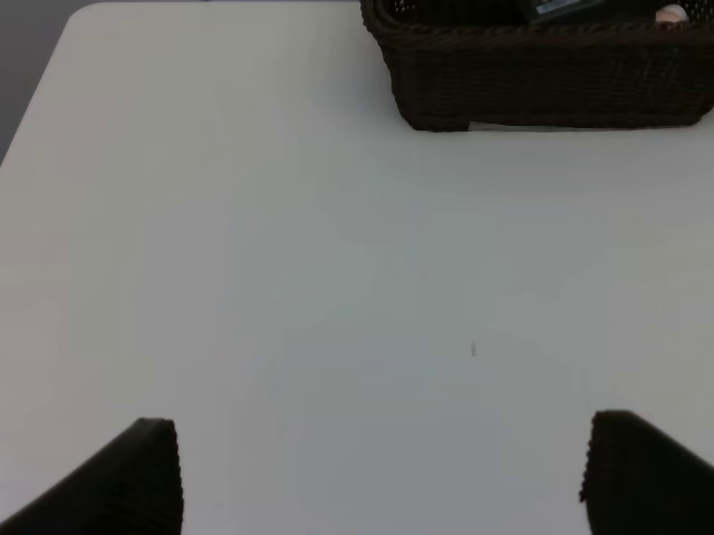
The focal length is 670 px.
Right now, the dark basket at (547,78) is 429mm from the gripper tips.
